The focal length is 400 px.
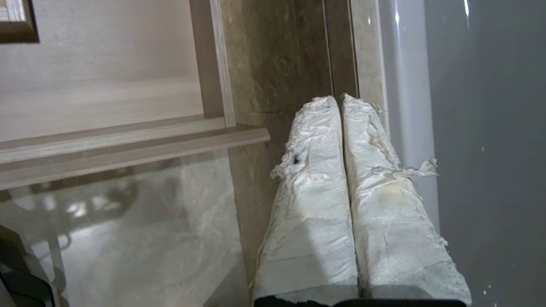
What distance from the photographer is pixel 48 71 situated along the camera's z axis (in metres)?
0.634

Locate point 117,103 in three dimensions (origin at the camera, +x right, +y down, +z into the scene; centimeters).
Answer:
(-26.1, -8.6, 68.4)

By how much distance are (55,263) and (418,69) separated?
2.822 ft

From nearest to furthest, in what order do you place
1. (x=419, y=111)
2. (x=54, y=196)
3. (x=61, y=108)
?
(x=419, y=111) < (x=61, y=108) < (x=54, y=196)

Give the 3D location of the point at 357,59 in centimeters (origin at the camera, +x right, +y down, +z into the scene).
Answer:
(11.2, -12.4, 50.8)

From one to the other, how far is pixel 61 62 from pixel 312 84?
0.398m

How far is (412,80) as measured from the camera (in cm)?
50.9

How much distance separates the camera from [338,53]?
538mm

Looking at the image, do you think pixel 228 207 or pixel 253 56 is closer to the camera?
pixel 253 56

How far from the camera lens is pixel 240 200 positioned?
1042 mm

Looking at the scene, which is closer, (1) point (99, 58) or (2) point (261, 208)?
(1) point (99, 58)

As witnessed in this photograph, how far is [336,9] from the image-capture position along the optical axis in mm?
525

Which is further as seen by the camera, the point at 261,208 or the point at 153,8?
the point at 261,208

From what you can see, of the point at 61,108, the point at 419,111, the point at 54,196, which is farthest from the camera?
the point at 54,196

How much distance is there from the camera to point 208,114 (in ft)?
2.362

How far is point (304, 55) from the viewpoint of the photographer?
62.2cm

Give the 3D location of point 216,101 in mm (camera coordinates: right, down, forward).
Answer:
(-95, -89, 678)

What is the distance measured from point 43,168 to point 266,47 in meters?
0.416

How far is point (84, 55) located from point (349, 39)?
1.412 ft

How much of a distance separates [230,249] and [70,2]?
2.368 feet

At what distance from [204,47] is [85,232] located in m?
0.534

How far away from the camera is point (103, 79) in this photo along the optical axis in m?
0.670

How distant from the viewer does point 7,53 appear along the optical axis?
60.7cm
